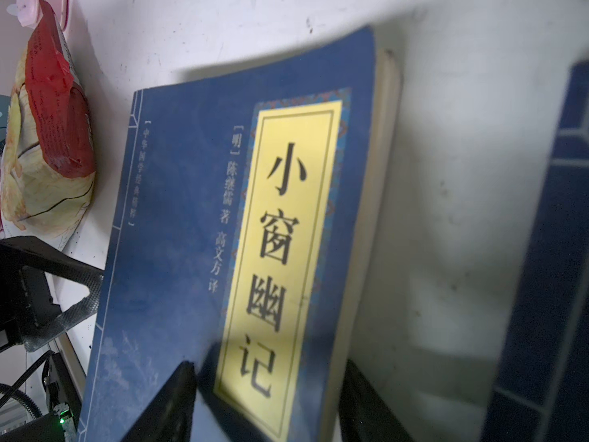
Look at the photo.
Can you tell me whether the point at 189,2 or the point at 516,2 is closer to the camera?

Closer: the point at 516,2

How far from the point at 507,109 is the point at 189,2?

approx 5.8 inches

For this image, determine the depth of the point at 504,260.

Roughly 2.9 inches.

Range to the point at 507,109?

2.7 inches.

